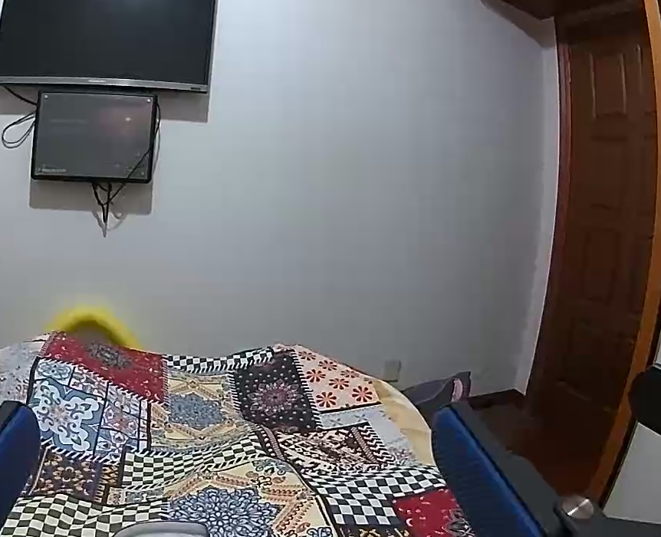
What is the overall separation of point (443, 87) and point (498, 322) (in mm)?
1131

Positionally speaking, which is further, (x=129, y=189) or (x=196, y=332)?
(x=196, y=332)

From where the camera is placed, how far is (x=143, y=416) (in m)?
0.729

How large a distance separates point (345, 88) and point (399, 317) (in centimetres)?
94.8

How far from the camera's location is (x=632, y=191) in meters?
1.745

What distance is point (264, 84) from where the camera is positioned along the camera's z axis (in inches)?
62.01

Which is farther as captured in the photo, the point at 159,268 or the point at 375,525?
the point at 159,268

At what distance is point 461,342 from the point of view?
2152 millimetres

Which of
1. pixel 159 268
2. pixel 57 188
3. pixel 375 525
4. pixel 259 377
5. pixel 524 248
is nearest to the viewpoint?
pixel 375 525

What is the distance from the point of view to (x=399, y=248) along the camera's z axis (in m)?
1.912

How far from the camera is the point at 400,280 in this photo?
193.9cm

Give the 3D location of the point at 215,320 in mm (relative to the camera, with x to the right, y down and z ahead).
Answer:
(-404, 184, 1634)

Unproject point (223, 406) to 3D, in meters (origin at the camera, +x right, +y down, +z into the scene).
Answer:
(-0.202, 0.269, 0.874)

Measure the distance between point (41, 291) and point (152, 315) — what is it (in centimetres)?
39.6

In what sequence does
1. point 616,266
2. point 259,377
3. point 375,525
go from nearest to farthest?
point 375,525 < point 259,377 < point 616,266

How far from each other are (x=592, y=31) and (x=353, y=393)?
2.109 meters

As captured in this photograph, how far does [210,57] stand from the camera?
1.426m

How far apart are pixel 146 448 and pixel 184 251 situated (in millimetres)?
985

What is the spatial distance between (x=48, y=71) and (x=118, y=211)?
1.734 ft

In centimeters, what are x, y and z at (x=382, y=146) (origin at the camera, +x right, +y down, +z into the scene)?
(21.3, -47.5, 180.7)

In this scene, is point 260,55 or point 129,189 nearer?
point 129,189

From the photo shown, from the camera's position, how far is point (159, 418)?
0.748 metres

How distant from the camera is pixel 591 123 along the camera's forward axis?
1938mm
